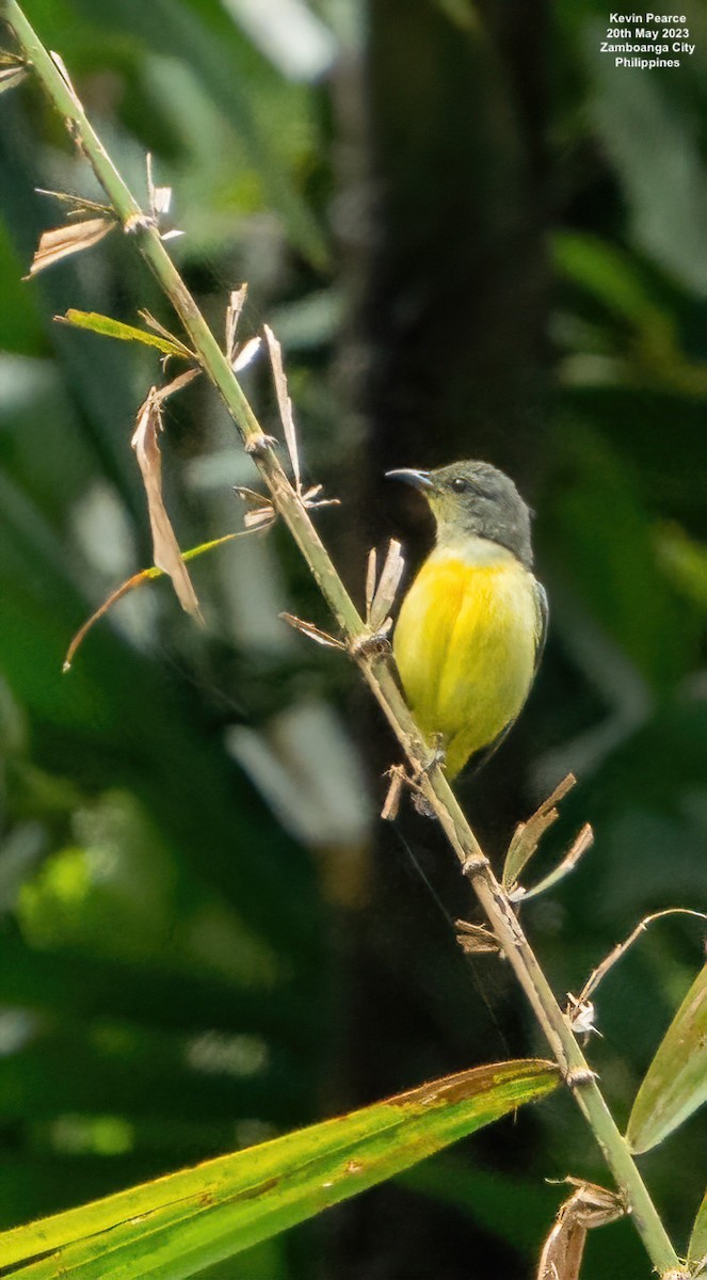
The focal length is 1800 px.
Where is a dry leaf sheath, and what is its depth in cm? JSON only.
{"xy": [154, 489], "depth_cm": 32.7}
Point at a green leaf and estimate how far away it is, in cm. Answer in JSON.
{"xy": [125, 332], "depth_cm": 32.6}
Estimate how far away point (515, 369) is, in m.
0.489
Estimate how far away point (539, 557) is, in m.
0.469
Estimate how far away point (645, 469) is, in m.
0.484
